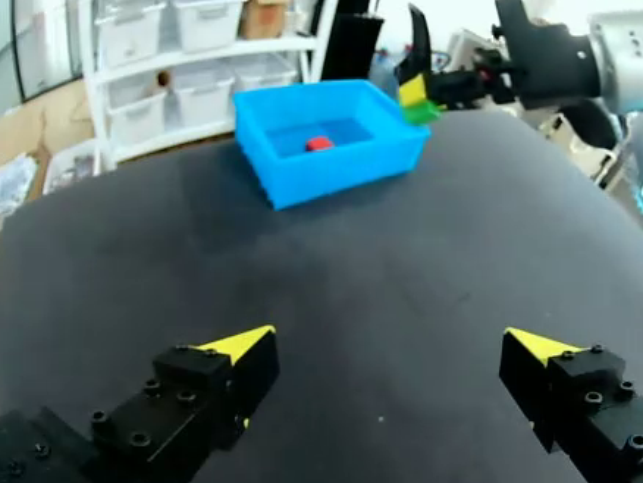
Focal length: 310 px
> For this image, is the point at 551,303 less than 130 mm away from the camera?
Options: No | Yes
No
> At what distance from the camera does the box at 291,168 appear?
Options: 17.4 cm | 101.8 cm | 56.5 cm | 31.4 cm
31.4 cm
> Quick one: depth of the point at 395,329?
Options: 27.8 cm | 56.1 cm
27.8 cm
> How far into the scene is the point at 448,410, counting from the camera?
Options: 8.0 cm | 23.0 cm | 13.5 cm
23.0 cm
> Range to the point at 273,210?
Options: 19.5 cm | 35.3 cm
35.3 cm
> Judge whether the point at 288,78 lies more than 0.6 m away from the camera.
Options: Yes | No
Yes
